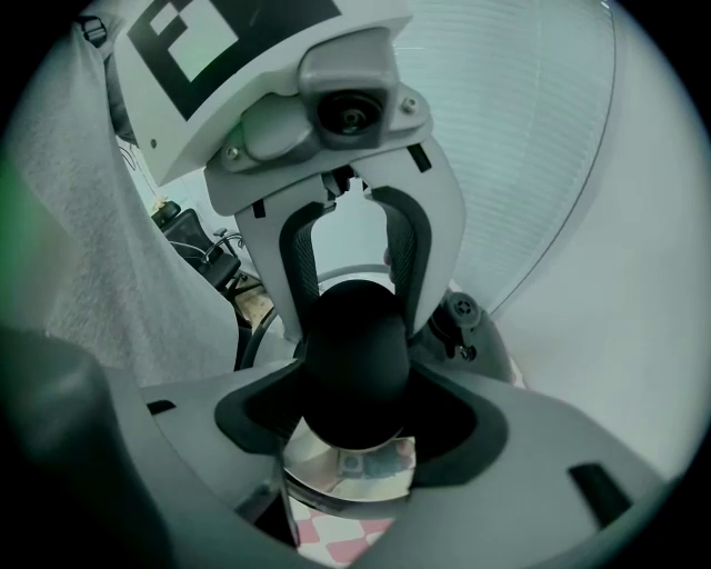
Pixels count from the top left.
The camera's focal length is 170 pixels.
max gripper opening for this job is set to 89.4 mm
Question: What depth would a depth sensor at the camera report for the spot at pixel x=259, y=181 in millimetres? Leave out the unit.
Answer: 74

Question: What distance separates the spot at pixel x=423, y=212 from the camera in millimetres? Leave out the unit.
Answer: 85

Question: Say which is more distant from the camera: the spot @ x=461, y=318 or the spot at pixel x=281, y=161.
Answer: spot @ x=461, y=318

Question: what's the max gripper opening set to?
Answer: The max gripper opening is set to 89.4 mm.

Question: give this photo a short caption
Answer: Two pale grey grippers meet around a dark rounded object in a bright room.

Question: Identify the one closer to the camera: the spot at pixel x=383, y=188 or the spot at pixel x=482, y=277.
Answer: spot at pixel x=383, y=188

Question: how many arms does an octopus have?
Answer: An octopus has eight arms.

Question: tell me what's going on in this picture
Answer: A fisheye view shows pale grey gripper jaws around a dark rounded object, with another gripper carrying a camera and a black and white marker facing it, and a white blind and an office chair behind.

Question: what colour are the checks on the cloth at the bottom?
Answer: pink and white

